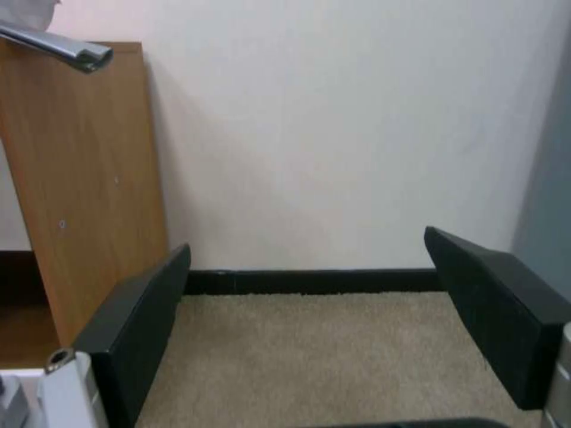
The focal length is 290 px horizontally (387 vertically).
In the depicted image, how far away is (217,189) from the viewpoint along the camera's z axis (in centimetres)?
66.8

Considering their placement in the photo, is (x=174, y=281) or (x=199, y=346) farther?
(x=199, y=346)

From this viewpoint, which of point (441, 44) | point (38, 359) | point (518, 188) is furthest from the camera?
point (518, 188)

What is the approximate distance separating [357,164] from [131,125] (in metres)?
0.461

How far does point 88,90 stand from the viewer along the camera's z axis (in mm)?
405

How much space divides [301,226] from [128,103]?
40.6cm

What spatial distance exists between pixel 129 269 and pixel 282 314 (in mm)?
350

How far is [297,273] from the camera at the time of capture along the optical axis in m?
0.739

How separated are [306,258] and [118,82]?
482 mm

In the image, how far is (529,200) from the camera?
25.67 inches

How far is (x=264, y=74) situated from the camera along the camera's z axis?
0.591 meters

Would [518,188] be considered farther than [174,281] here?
Yes

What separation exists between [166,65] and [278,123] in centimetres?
24.1

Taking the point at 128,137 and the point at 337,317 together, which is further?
the point at 337,317

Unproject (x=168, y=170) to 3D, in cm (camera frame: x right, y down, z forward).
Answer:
(-26.4, -7.5, 65.2)

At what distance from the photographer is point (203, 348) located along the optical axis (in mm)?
637

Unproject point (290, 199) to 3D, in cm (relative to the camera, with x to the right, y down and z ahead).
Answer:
(1.1, -2.8, 67.8)

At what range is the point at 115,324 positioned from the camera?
0.084 m

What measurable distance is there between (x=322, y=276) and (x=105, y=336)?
2.244 ft

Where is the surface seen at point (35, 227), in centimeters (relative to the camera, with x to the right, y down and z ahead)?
(-28.1, 1.0, 32.3)

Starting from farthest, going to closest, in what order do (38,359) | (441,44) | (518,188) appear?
(518,188) → (441,44) → (38,359)

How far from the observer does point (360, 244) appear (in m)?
0.717

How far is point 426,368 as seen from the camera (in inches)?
23.54
